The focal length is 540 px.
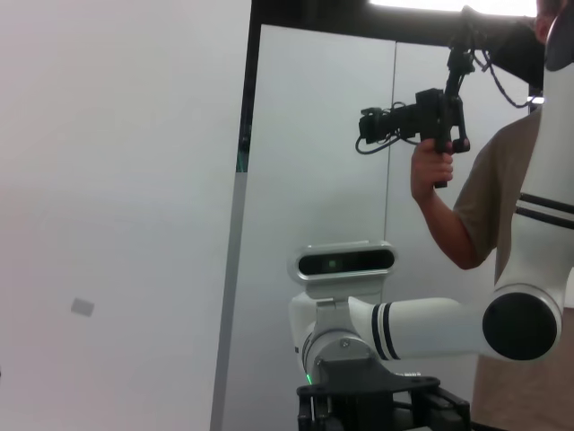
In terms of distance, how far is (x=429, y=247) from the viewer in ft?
4.733

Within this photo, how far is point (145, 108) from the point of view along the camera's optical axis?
82.8 centimetres

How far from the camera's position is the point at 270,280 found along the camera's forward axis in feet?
4.519

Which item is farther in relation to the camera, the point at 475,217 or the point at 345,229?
the point at 345,229

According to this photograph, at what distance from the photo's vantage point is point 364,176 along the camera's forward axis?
4.762 ft

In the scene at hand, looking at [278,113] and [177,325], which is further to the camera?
[278,113]

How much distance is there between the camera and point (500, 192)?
1.035 meters

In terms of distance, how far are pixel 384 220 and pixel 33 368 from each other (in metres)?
0.939

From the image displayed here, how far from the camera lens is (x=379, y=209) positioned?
1443 mm

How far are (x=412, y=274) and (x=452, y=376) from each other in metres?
0.277

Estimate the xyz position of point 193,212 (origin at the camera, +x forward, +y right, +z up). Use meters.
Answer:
(0.825, -0.133, 0.009)

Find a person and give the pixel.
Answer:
[502, 207]

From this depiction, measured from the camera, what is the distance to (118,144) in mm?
815

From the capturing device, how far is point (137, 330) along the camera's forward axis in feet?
2.597

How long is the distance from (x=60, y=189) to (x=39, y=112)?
117 millimetres

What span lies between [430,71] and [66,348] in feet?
3.881

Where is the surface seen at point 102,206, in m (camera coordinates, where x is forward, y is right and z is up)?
(0.801, -0.260, 0.018)

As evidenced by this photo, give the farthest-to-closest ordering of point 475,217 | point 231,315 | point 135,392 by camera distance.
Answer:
1. point 231,315
2. point 475,217
3. point 135,392
